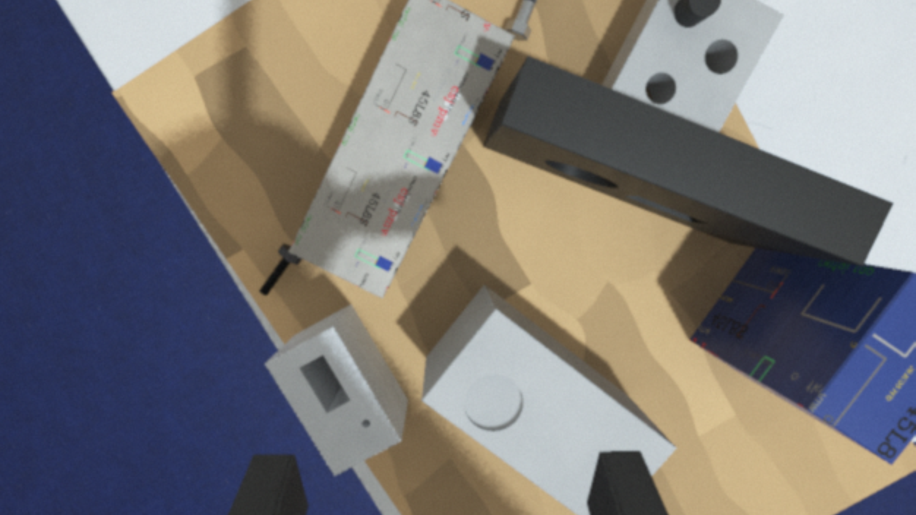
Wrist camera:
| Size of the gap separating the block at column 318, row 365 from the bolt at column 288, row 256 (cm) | 3.0 |
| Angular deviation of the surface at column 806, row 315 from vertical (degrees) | 0 |
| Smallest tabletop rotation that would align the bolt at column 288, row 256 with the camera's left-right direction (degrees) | 53 |
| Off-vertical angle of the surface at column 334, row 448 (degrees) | 90 |
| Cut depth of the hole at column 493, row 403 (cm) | 0.3 |
